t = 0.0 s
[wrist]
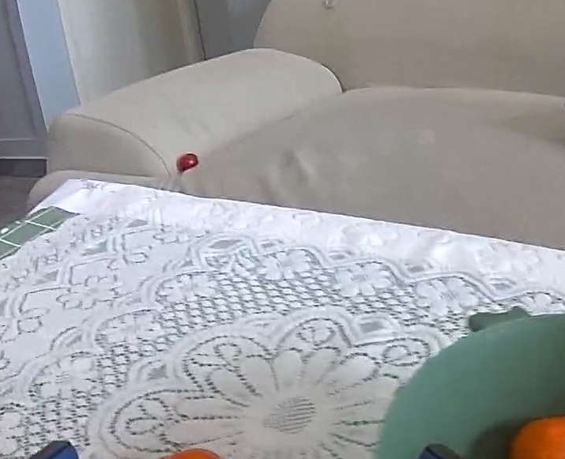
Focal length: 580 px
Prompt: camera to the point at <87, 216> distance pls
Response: 719 millimetres

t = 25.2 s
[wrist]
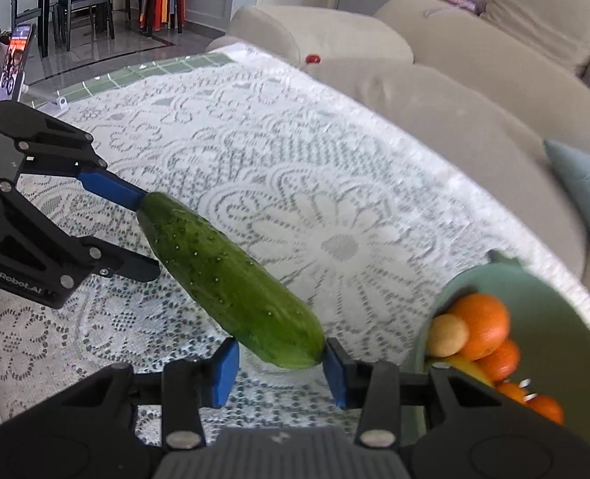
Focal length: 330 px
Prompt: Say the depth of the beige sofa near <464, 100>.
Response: 705 millimetres

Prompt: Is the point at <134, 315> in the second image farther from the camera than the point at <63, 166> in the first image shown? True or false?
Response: false

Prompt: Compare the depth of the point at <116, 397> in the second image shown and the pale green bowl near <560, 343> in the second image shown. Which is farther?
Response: the pale green bowl near <560, 343> in the second image shown

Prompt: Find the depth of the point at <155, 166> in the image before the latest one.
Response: 916 millimetres

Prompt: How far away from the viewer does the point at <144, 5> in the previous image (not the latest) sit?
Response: 2841 millimetres

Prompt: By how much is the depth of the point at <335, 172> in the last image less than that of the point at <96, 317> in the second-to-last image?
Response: 115 millimetres

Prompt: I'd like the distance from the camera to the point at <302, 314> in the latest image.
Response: 133 millimetres

